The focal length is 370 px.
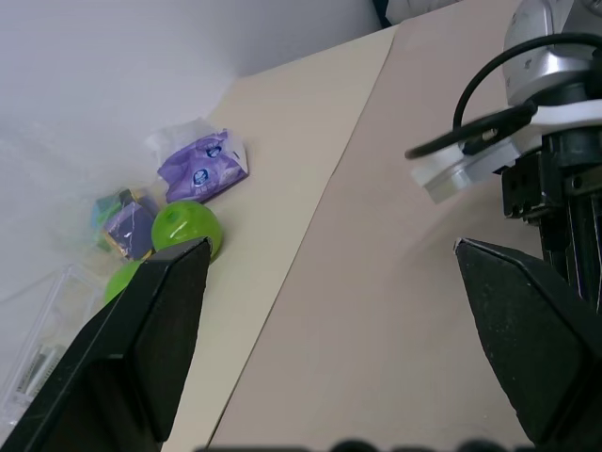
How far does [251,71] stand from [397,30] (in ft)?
1.331

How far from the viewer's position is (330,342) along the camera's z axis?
10.94 inches

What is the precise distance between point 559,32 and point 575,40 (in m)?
0.013

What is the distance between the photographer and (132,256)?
0.450 meters

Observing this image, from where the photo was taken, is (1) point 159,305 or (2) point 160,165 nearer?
(1) point 159,305

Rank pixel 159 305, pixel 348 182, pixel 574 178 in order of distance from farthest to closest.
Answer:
pixel 348 182 > pixel 574 178 > pixel 159 305

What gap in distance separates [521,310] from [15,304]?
56.5cm

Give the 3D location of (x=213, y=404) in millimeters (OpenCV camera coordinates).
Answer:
(-70, 140, 291)

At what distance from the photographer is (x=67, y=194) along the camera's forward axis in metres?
0.550

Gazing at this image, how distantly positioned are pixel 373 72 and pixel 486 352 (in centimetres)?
54.2

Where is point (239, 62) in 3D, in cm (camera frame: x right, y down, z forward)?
(-14.7, -39.4, 87.6)

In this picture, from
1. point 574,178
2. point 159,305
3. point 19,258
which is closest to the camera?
point 159,305

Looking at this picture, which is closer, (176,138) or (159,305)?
(159,305)

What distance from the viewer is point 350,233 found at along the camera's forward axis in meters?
0.348

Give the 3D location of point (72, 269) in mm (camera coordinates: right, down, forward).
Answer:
(-257, 47, 414)

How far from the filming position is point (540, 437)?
6.9 centimetres

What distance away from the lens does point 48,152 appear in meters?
0.544

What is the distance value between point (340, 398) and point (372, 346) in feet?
0.137

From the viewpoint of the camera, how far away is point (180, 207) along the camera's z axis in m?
0.417

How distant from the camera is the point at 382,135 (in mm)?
433

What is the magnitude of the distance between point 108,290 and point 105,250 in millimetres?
156

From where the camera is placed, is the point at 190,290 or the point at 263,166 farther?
the point at 263,166

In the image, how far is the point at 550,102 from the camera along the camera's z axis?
0.645 feet
